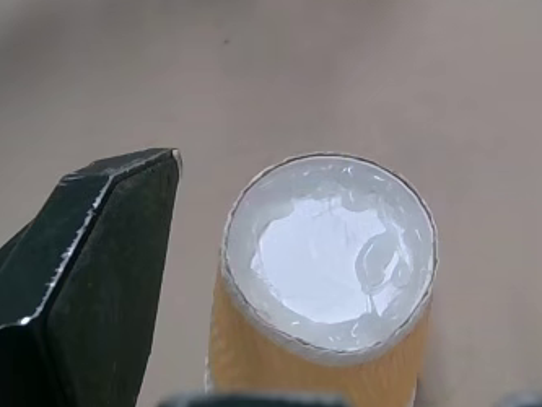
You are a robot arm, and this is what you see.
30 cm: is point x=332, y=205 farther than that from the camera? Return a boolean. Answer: false
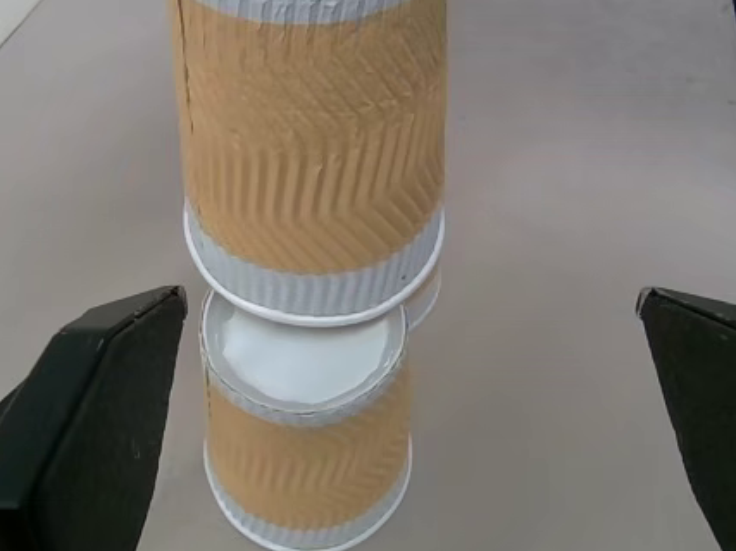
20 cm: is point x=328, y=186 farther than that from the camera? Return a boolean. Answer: false
